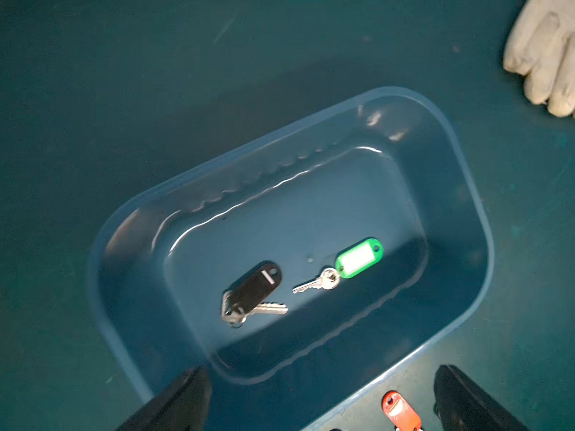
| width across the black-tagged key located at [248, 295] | 2 cm. |
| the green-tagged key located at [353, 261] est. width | 2 cm. |
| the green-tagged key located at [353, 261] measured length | 5 cm. |
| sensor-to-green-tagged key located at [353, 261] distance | 22 cm. |
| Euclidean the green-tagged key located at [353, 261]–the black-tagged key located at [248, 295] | 9 cm. |
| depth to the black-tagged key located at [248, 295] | 20 cm. |
